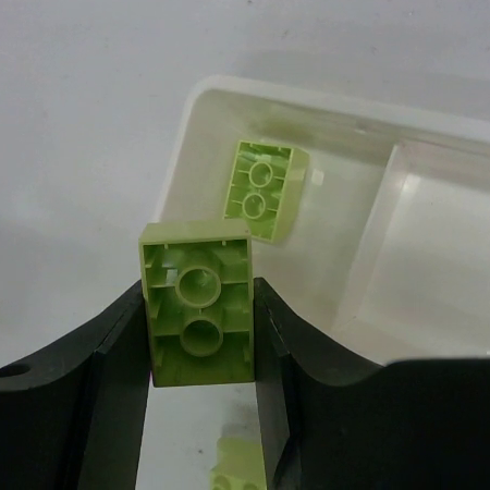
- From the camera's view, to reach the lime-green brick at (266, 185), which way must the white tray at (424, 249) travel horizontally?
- Left
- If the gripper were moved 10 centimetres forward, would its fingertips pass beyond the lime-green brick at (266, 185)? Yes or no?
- Yes
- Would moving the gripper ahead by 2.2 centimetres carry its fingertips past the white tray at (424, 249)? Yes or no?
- No
